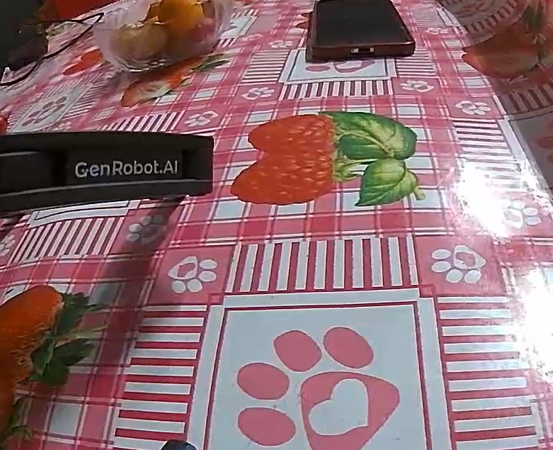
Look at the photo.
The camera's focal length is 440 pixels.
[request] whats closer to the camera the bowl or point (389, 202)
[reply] Point (389, 202)
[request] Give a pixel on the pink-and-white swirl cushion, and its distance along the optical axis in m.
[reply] I can't find the pink-and-white swirl cushion in this picture.
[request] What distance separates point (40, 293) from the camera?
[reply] 0.171m
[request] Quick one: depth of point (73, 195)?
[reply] 0.105m
